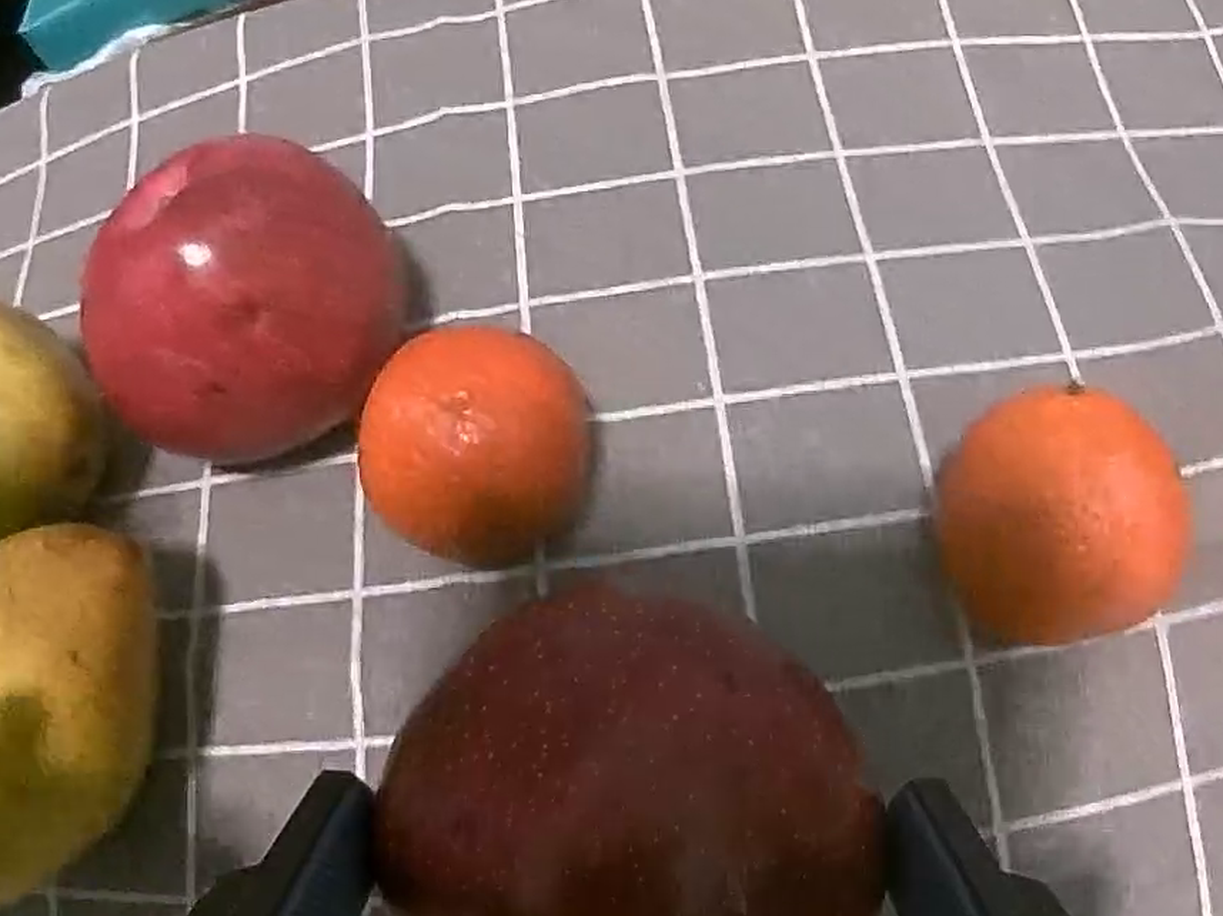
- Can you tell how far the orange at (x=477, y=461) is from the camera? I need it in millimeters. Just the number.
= 146
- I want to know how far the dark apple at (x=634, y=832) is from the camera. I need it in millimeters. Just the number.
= 90
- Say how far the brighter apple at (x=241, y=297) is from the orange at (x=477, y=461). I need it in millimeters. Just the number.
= 54
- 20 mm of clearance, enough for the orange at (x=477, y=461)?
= no
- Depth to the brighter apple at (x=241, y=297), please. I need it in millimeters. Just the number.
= 142
